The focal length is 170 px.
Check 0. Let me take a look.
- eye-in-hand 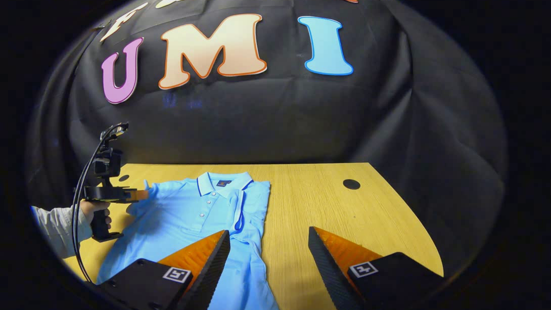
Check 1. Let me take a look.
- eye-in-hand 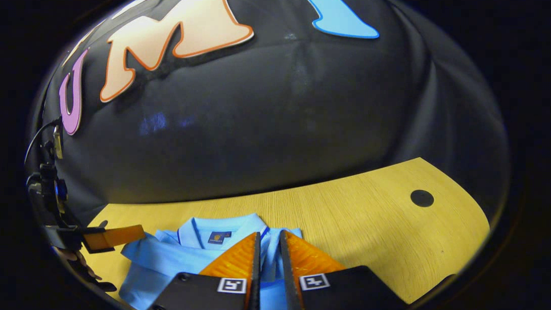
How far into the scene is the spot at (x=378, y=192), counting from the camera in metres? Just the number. 0.250
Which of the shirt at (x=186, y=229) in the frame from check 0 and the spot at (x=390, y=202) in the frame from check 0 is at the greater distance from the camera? spot at (x=390, y=202) in the frame from check 0
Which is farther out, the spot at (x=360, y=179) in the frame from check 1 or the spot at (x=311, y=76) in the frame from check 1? spot at (x=360, y=179) in the frame from check 1
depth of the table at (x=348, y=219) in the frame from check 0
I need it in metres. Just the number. 0.298
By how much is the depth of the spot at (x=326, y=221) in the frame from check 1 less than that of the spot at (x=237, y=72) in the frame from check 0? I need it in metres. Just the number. 0.193
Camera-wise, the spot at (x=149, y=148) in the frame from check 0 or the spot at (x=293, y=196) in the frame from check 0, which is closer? spot at (x=293, y=196) in the frame from check 0
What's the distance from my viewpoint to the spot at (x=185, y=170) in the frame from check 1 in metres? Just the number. 0.290
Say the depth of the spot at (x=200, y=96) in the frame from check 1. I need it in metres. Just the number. 0.237
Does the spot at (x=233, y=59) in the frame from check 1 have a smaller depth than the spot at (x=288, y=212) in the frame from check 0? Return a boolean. true
